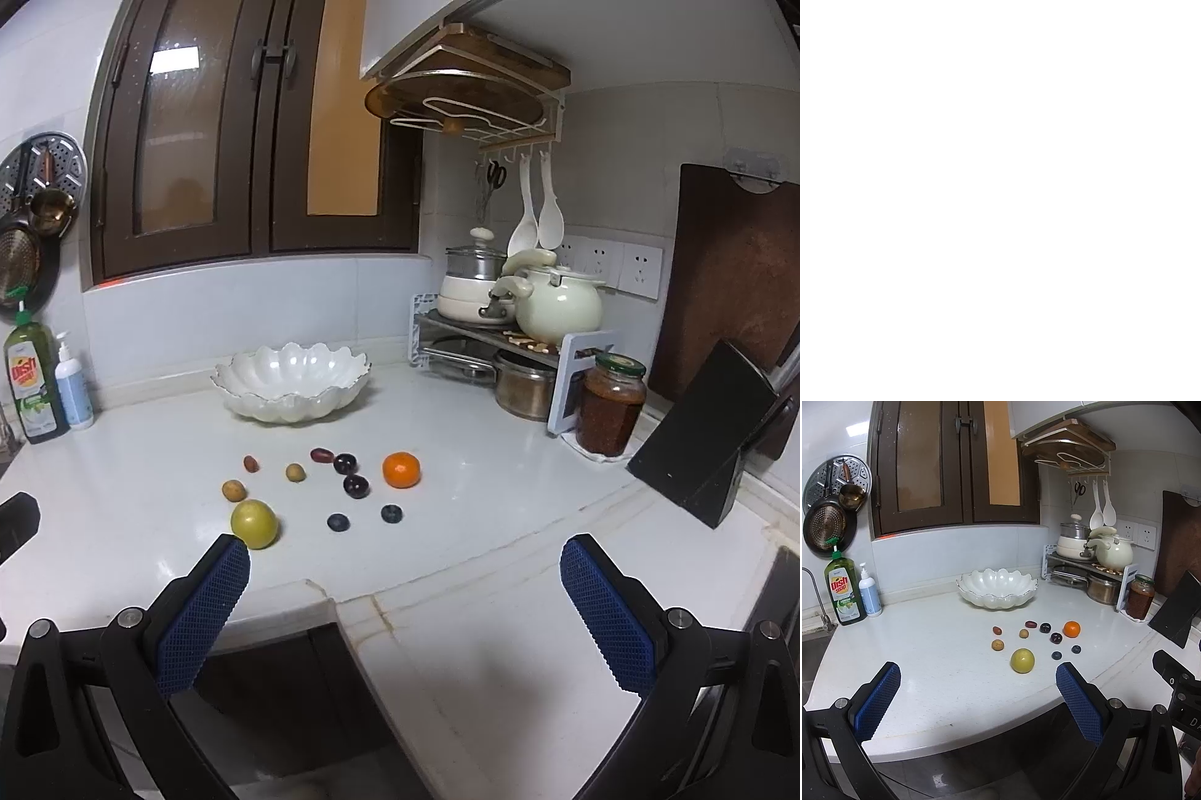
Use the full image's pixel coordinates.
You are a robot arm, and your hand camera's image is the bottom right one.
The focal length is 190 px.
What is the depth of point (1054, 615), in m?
0.547
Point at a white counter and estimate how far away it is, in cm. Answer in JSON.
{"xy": [925, 647], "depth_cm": 43.9}
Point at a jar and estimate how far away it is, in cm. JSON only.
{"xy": [1140, 597], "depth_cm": 45.1}
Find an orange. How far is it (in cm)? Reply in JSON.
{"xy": [1071, 629], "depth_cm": 43.0}
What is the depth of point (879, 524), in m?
0.602
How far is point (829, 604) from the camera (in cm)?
55.2
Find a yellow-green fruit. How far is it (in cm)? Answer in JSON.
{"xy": [1022, 661], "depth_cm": 33.8}
